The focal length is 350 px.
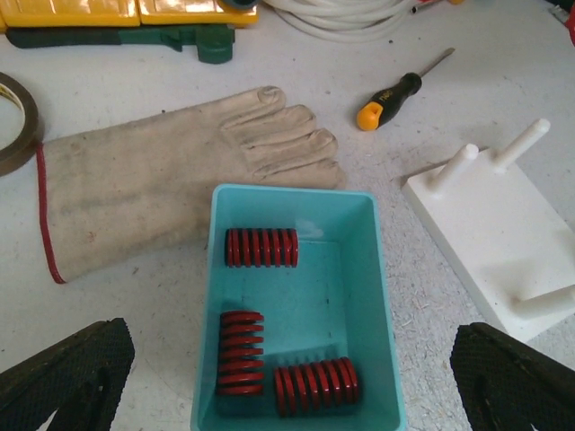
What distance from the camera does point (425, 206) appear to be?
309 mm

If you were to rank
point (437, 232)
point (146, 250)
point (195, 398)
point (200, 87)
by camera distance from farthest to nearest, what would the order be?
point (200, 87) > point (437, 232) > point (146, 250) > point (195, 398)

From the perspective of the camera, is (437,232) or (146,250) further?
(437,232)

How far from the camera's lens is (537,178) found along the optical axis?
0.356 m

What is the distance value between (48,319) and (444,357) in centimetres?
29.2

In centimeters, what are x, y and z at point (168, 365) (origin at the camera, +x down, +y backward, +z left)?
(10.1, -24.1, 8.6)

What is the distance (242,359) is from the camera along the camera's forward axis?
22.2 cm

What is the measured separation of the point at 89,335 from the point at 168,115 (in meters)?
0.273

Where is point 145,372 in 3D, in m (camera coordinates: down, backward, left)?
(0.104, -0.237, 0.101)

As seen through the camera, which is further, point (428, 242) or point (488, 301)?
point (428, 242)

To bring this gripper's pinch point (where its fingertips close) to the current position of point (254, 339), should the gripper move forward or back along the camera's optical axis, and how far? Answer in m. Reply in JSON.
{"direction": "forward", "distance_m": 0.130}

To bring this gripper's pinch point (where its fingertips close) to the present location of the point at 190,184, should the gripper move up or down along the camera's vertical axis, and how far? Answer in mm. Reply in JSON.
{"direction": "up", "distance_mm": 62}

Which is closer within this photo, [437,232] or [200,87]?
[437,232]

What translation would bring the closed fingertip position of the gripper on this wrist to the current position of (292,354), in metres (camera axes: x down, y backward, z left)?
(0.063, -0.155, 0.001)

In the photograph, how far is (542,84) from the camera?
42.5 centimetres

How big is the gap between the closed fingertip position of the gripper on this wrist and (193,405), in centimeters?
10.6

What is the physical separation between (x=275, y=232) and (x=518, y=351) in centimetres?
20.3

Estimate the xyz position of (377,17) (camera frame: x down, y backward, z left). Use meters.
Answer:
(-0.240, -0.412, -0.100)

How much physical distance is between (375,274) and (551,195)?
0.251 metres

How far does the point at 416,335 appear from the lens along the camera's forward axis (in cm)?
27.1

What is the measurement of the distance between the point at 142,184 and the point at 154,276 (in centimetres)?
7.4

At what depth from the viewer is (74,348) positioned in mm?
72

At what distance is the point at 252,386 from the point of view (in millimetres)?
213

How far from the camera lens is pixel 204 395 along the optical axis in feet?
0.602

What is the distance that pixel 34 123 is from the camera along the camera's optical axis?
29.4 cm

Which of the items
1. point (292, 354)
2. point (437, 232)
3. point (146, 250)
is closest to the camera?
point (292, 354)

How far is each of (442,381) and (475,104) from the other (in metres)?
0.301
